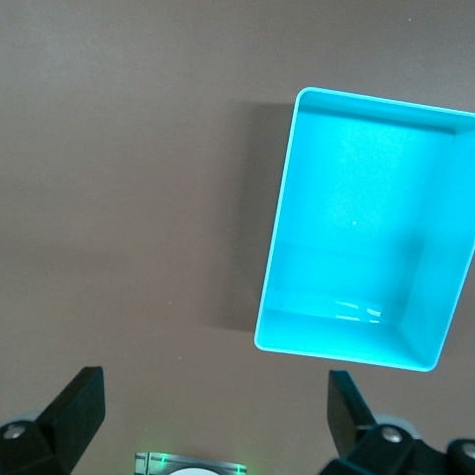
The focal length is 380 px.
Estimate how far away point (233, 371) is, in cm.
61.8
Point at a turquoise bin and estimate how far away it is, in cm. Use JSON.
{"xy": [386, 192], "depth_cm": 53.5}
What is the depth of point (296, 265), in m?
0.567
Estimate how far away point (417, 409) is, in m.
0.632
